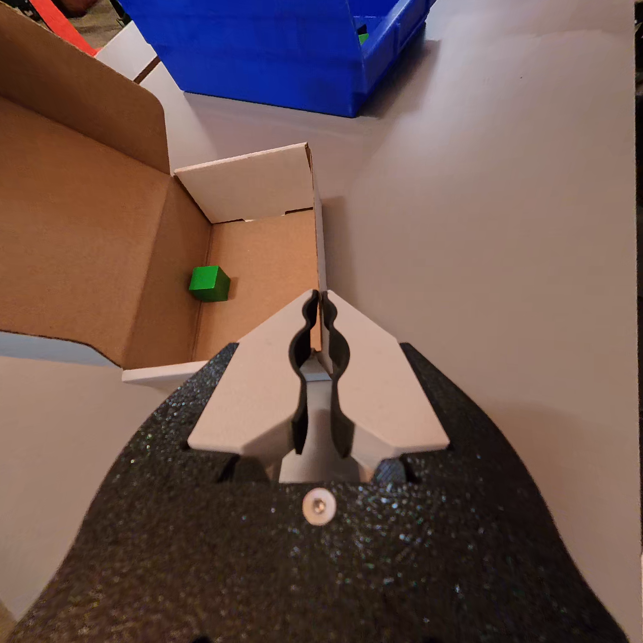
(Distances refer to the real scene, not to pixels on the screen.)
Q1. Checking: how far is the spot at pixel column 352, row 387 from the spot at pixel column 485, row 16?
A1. 46.2 cm

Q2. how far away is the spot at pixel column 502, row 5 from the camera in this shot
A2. 30.7 cm

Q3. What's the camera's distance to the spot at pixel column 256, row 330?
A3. 10.2 cm

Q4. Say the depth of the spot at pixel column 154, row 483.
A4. 5.7 cm

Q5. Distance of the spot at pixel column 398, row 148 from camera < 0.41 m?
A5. yes

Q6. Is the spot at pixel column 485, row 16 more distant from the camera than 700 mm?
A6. no

